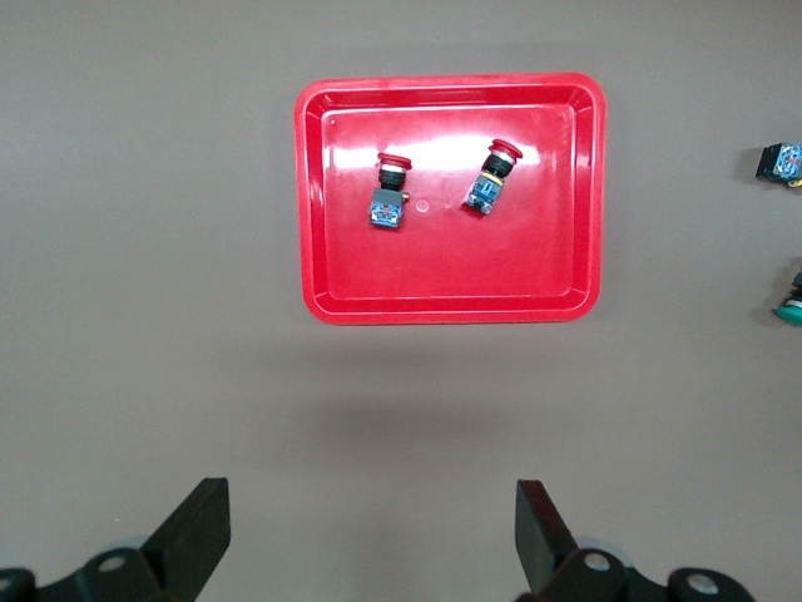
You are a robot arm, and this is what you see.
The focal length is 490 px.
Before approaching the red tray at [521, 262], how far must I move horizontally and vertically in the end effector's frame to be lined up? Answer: 5.7 inches to the right / 3.1 inches up.
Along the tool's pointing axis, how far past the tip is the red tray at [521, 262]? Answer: 15.9 inches.
